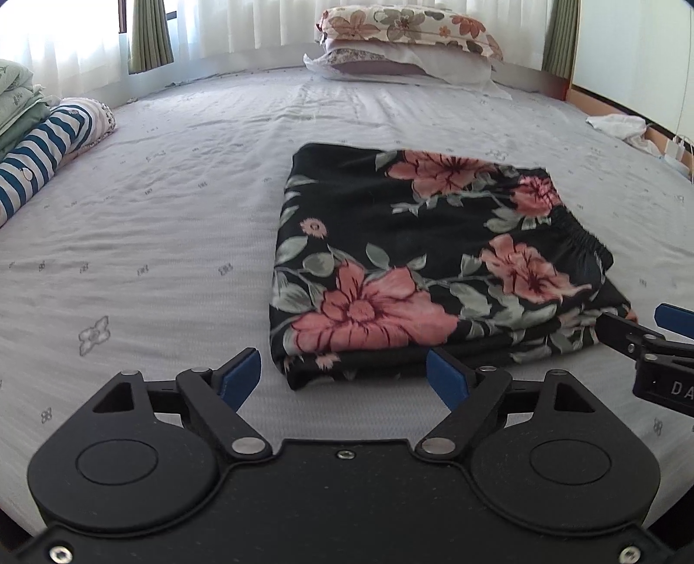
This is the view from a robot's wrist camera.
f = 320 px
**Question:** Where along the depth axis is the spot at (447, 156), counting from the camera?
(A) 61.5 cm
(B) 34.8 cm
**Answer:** (B)

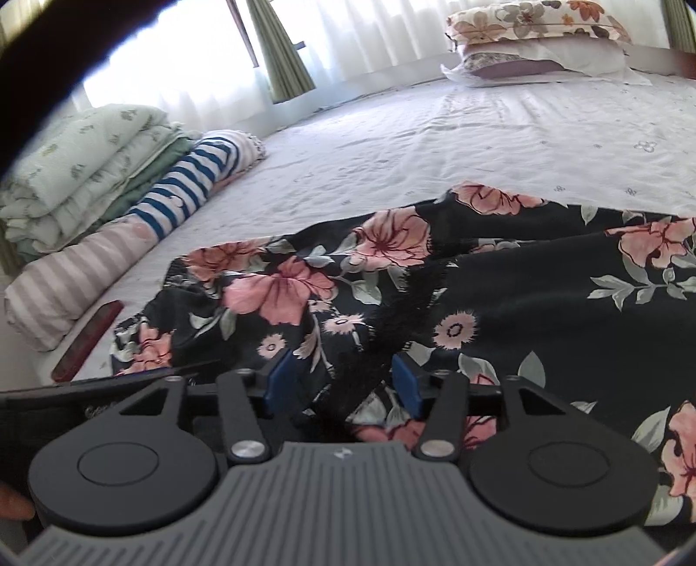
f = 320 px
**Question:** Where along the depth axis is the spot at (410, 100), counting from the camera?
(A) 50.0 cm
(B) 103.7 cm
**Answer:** (B)

